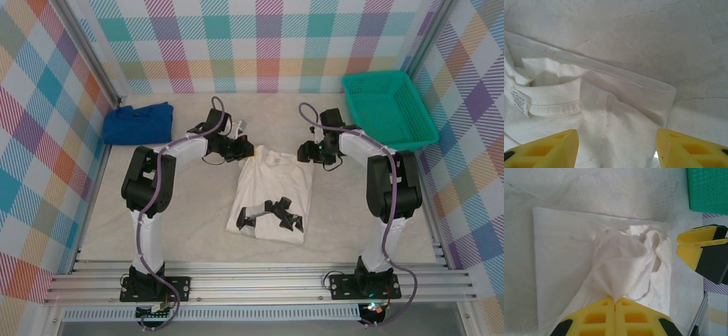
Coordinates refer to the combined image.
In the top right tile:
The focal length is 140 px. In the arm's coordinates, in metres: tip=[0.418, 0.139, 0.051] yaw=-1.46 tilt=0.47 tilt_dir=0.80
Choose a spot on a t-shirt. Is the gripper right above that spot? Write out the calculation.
T-shirt: at (609, 115)
Going straight down, the gripper lands at: (624, 124)
Offset right in the picture: about -0.013 m
Offset up in the picture: about 0.007 m
Picture right, in the arm's axes = (cos(yaw), sin(yaw)) = (cos(-1.46), sin(-1.46)) = (0.111, -0.994)
Picture up, in the arm's axes = (-sin(yaw), cos(yaw)) = (0.994, 0.111)
Move = offset right * picture right + offset up * picture up = -0.013 * (0.111, -0.994) + 0.007 * (0.994, 0.111) = (0.006, 0.014) m
New position = tip + move = (0.418, 0.139) + (0.006, 0.014) = (0.424, 0.153) m
Length of the move = sqrt(0.006^2 + 0.014^2) = 0.015 m
Lined up (within 0.02 m)? 0.015 < 0.02, so yes
